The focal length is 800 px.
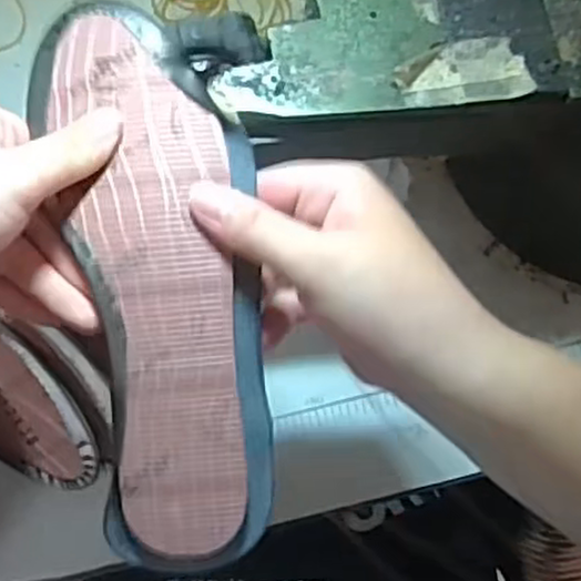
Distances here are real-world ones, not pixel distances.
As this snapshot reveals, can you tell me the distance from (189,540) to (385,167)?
0.933 ft

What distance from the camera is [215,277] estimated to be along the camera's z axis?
32.8cm

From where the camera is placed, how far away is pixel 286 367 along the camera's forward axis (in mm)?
504

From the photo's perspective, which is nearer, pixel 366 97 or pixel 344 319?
pixel 344 319

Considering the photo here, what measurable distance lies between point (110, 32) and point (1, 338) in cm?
19.6

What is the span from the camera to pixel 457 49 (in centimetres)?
35.8

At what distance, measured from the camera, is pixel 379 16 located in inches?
14.19

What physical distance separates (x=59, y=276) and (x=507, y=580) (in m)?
0.403

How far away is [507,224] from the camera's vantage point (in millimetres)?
526

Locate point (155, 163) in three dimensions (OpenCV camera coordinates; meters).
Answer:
(-0.055, -0.052, 0.327)

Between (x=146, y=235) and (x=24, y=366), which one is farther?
(x=24, y=366)

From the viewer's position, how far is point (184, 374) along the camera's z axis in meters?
0.330

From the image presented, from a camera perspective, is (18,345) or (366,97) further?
(18,345)

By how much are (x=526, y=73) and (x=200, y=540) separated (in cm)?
24.5

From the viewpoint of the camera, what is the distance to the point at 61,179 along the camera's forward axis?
0.301m

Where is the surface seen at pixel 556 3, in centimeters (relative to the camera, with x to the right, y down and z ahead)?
(11.7, -12.7, 36.6)

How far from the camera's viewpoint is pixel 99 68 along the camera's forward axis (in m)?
0.339

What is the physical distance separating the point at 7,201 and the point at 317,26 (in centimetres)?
16.1

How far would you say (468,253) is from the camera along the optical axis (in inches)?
20.81

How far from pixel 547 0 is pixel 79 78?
208 millimetres

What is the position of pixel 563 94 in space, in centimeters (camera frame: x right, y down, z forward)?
(11.9, -8.5, 36.0)

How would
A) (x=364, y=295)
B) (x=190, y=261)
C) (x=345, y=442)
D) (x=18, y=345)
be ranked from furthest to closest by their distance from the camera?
1. (x=345, y=442)
2. (x=18, y=345)
3. (x=190, y=261)
4. (x=364, y=295)

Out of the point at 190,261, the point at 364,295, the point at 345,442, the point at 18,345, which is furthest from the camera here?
the point at 345,442
